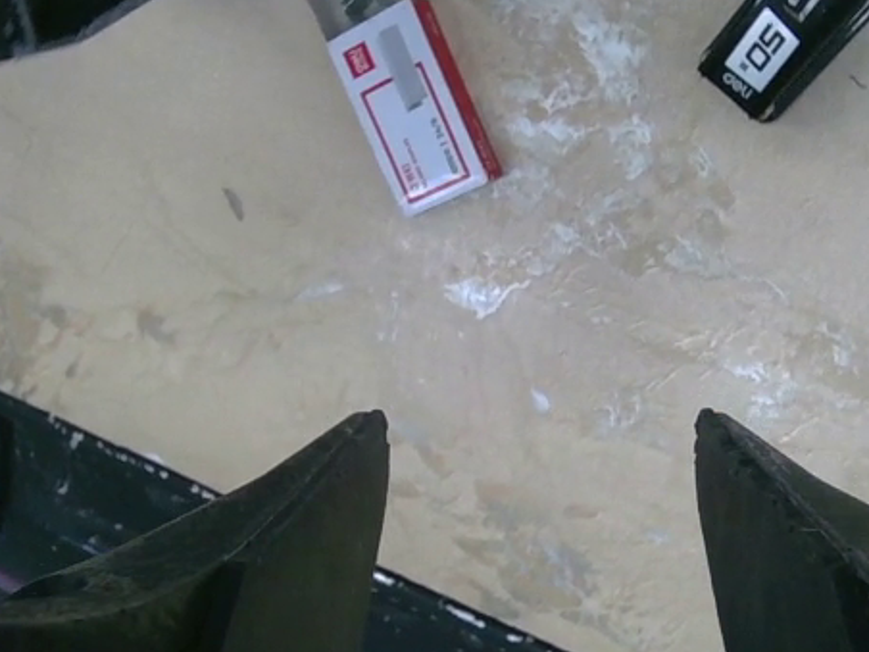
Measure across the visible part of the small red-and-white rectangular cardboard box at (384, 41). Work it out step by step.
Physical size ~ 4.0 cm
Edge pixels: (335, 63), (438, 19)
Apparent size = sqrt((438 - 335)**2 + (63 - 19)**2) = 112 px
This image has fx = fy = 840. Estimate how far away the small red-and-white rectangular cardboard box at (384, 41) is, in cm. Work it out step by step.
Depth = focal length * physical size / apparent size = 840 * 4.0 / 112 = 30.0 cm
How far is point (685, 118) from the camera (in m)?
0.28
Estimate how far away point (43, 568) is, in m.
0.44
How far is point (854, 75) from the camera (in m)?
0.26
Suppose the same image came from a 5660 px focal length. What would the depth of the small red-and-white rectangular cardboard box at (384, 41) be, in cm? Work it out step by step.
Depth = focal length * physical size / apparent size = 5660 * 4.0 / 112 = 202.1 cm
